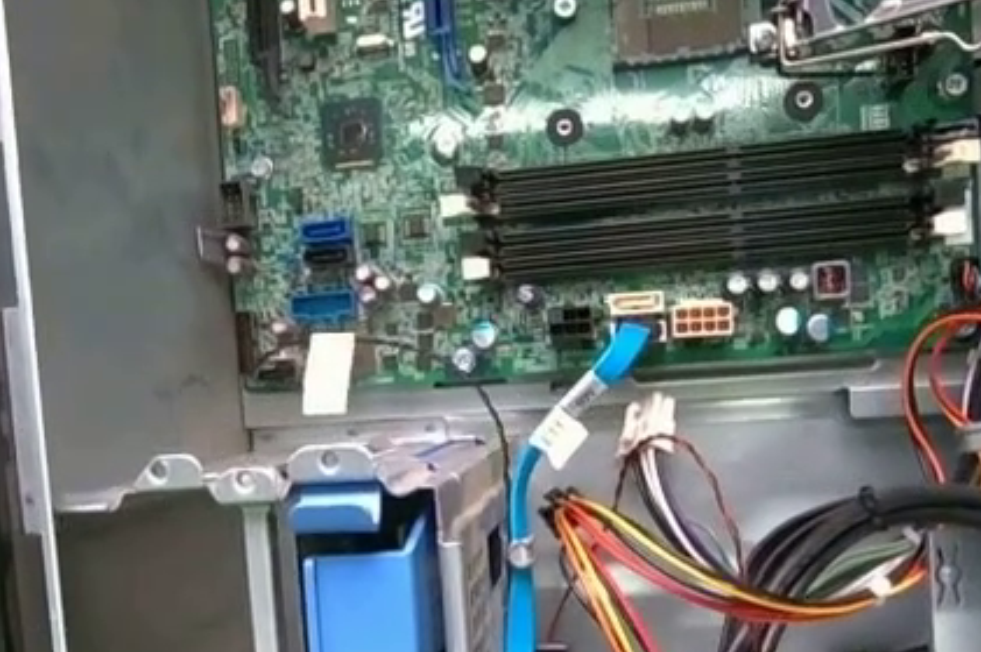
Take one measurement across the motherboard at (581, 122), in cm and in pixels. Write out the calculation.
Actual size ≈ 24.2 cm
Opposite edges: (221, 128), (971, 117)
Size in the image = √((971 - 221)² + (128 - 117)²) = 750 px
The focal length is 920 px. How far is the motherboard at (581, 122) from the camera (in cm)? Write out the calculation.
Distance from the camera = focal length · actual size / size in the image = 920 · 24.2 / 750 = 29.7 cm
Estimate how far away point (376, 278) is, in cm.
30.8
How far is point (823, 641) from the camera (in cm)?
31.4
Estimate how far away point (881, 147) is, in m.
0.28
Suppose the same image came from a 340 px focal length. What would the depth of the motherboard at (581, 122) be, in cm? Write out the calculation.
Distance from the camera = focal length · actual size / size in the image = 340 · 24.2 / 750 = 11.0 cm
